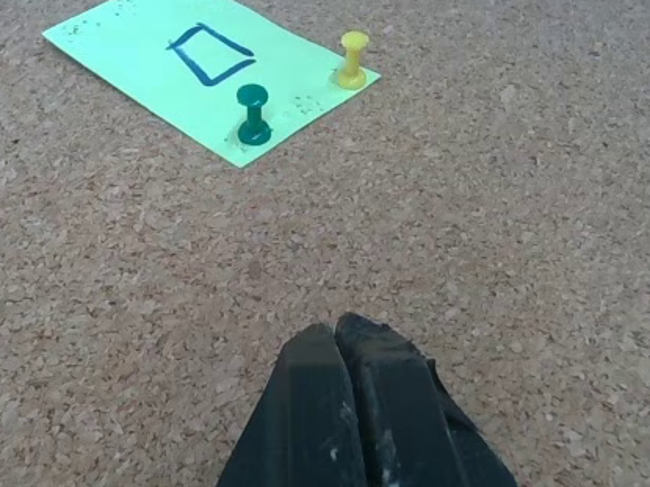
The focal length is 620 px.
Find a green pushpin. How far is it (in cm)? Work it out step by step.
Location: (251, 115)
Opposite edges: (253, 85), (253, 144)
Apparent size = 144 − 85 = 59 px
Actual size ≈ 1.4 cm
Depth = focal length × actual size / apparent size = 620 × 1.4 / 59 = 14.7 cm
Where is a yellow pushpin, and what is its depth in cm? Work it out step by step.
Location: (353, 61)
Opposite edges: (350, 89), (355, 31)
Apparent size = √((355 − 350)² + (89 − 31)²) = 58 px
Actual size ≈ 1.4 cm
Depth = focal length × actual size / apparent size = 620 × 1.4 / 58 = 15.0 cm
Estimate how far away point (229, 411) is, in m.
0.101
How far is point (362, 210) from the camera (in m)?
0.130
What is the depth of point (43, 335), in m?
0.109
